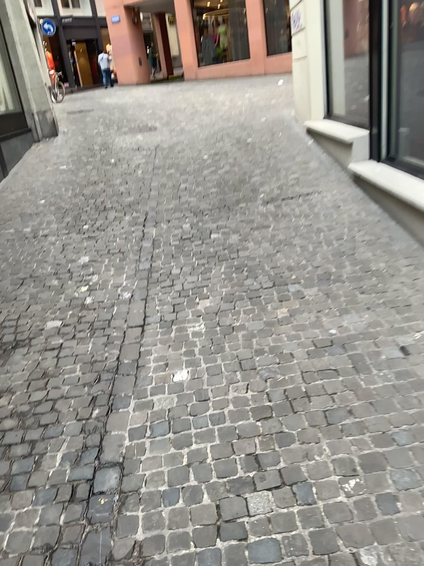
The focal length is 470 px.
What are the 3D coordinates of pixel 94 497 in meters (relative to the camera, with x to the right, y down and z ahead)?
(-0.49, 0.93, 1.97)

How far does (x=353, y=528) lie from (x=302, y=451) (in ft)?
1.40

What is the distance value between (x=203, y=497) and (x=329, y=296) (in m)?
1.74

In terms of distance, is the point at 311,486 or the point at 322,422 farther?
the point at 322,422

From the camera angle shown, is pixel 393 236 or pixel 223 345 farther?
pixel 393 236

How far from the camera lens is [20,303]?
3.77 m

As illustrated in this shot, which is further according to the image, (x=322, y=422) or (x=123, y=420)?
(x=123, y=420)

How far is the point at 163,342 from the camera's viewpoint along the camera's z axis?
2.97 metres

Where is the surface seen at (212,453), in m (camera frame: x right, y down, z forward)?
(0.00, 0.79, 2.09)

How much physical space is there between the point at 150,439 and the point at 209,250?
2.26m

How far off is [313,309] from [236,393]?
3.05 feet

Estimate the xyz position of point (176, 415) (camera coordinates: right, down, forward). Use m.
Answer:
(-0.17, 0.70, 2.35)

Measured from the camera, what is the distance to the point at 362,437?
2.05 meters

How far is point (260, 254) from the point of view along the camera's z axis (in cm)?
403

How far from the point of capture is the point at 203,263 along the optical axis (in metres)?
3.99

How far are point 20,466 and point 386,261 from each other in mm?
2721

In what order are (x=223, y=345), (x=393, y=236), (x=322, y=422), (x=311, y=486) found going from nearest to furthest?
(x=311, y=486) → (x=322, y=422) → (x=223, y=345) → (x=393, y=236)

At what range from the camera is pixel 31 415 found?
2494mm

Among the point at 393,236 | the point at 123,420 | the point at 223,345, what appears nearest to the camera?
the point at 123,420

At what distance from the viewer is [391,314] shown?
2.87 meters

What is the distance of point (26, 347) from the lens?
3.21 m

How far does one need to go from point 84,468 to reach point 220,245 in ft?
8.34

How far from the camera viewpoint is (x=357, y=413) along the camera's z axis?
2.18 metres
